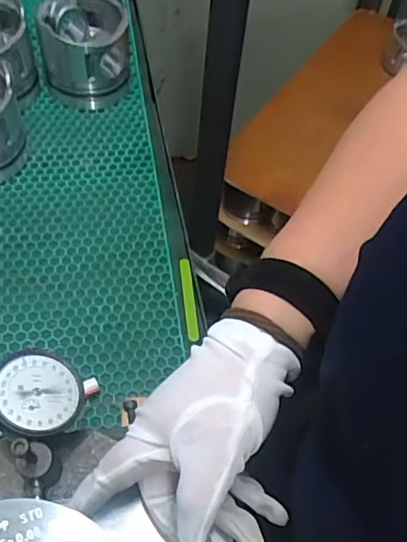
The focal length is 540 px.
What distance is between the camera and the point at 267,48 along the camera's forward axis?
5.823 feet

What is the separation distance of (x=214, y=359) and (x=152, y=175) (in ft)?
1.369

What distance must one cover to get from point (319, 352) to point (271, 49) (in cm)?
167.7

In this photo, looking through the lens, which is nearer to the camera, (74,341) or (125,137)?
(74,341)

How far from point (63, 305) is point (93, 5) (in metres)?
0.393

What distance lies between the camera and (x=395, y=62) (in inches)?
54.29

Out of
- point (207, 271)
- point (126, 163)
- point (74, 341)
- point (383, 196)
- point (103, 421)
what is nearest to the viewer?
point (383, 196)

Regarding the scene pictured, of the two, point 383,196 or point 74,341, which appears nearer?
point 383,196

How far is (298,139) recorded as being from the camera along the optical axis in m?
1.220

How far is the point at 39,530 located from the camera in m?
0.211

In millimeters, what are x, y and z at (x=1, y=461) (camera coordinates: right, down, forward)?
(-128, 121, 323)

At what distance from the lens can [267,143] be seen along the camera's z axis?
3.801 feet

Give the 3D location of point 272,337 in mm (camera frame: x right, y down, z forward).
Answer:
(36, 36, 276)

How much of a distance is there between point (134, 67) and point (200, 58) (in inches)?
43.55

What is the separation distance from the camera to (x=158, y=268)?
0.574 metres

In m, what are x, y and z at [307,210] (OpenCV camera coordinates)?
(0.060, -0.033, 0.321)

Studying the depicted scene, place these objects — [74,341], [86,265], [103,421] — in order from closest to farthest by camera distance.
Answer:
[103,421] → [74,341] → [86,265]

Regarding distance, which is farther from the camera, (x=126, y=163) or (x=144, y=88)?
(x=144, y=88)

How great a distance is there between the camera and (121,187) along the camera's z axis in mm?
636

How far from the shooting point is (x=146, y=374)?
19.72 inches

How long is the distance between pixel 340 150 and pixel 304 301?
10.3 cm

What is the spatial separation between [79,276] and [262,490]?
1.088ft

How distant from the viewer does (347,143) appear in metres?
0.341
